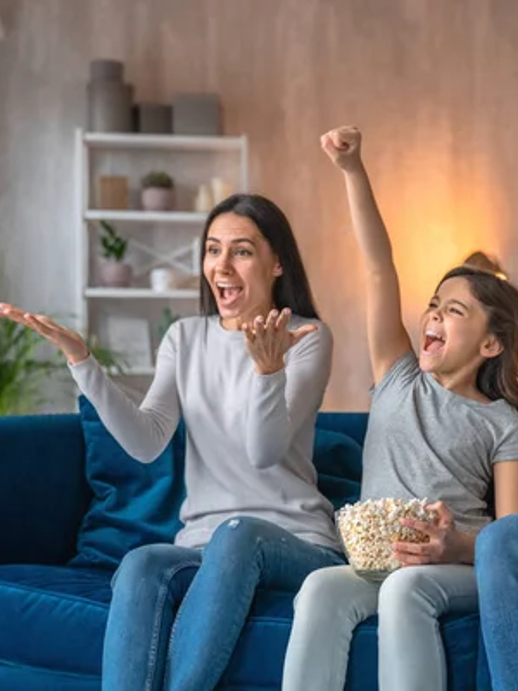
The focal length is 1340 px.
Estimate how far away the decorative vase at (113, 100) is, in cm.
572.7
